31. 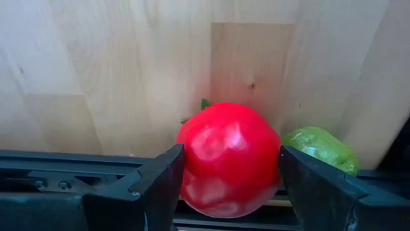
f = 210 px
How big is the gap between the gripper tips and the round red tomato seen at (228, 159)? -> Approx. 0.3 in
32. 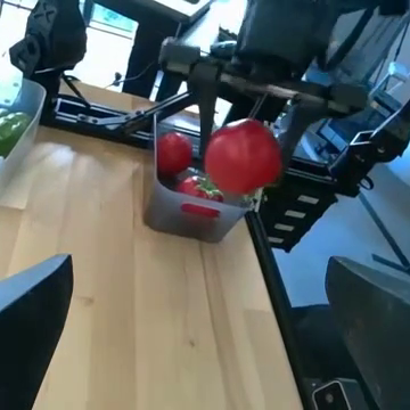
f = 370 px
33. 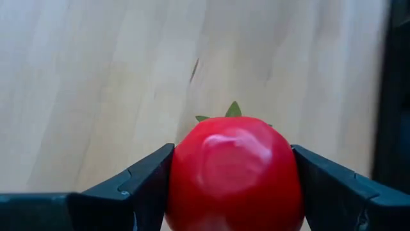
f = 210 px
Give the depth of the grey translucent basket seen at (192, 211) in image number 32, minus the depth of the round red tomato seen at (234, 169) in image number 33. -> 15.8 in
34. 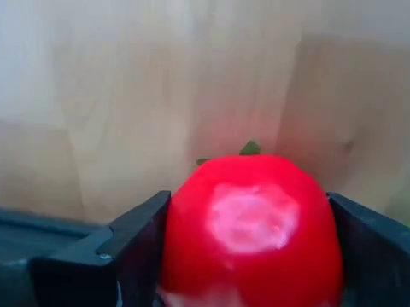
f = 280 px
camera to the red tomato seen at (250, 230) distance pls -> Approx. 3.1 in
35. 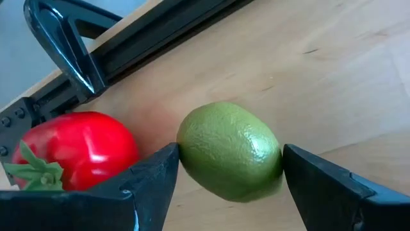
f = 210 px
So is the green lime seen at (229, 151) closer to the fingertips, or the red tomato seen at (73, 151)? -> The green lime
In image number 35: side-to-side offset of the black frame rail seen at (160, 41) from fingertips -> Left: 1.6 in
